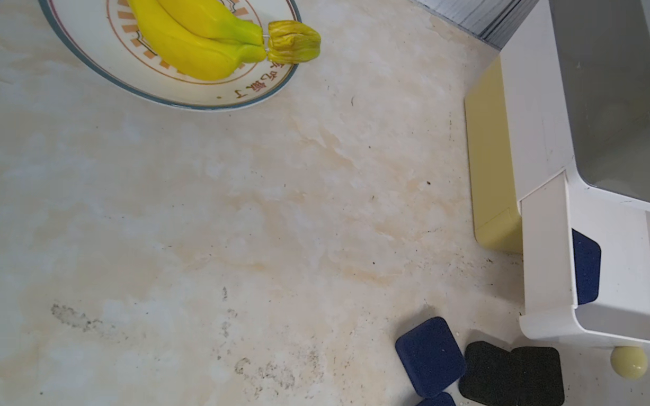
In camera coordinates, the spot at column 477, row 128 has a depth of 41.0 cm.
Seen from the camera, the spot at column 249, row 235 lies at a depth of 32.5 cm.
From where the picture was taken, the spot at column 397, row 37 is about 46.5 cm away.
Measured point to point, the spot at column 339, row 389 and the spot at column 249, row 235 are 14.5 cm apart.
